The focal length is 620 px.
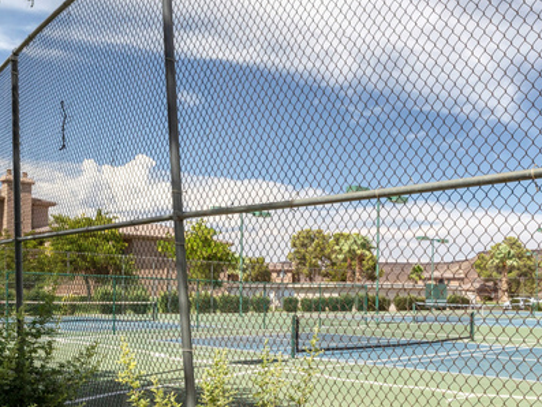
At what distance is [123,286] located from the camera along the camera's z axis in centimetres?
746

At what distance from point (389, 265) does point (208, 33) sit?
2369 mm

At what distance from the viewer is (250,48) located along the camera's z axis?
461 cm

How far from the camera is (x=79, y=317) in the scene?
9560 mm

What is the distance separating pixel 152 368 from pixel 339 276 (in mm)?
7446

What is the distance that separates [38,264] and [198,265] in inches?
139

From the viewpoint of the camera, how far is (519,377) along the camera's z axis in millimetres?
12349

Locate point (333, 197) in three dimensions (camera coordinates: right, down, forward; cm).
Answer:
(37, -3, 363)

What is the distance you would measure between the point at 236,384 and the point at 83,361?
7.47ft

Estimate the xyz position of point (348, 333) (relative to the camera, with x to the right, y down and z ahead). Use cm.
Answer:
(67, 113, 529)

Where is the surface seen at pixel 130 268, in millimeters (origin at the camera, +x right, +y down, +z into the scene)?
(-1284, 670, 6449)

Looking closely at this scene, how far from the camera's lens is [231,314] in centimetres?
518

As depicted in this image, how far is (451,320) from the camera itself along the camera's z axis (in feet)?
12.9

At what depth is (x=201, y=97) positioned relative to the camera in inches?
197

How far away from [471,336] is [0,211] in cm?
682

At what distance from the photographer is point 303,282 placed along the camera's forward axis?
176 inches

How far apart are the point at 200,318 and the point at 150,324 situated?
1.13m

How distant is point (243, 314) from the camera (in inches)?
202

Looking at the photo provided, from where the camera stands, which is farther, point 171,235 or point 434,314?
point 171,235
